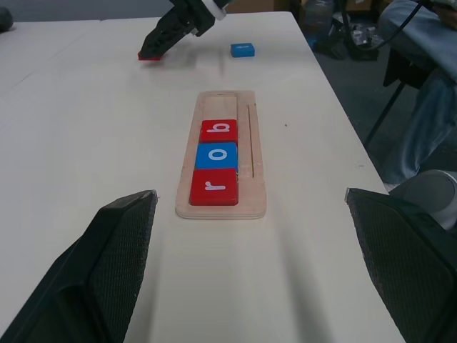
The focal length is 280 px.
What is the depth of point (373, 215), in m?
0.09
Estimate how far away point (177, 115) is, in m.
0.27
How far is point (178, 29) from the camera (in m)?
0.32
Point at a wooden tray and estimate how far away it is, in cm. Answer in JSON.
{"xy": [215, 105], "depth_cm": 27.5}
